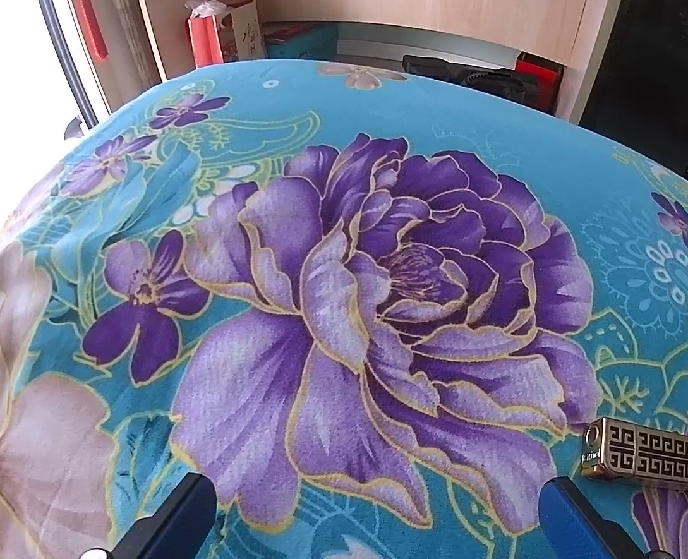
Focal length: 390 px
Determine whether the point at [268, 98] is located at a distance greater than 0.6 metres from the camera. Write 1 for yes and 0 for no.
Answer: 0
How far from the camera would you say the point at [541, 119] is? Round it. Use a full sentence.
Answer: The point at [541, 119] has a depth from the camera of 0.25 metres.
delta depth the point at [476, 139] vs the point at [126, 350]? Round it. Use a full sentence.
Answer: Relative to the camera, the point at [476, 139] is deeper than the point at [126, 350] by 0.08 metres.
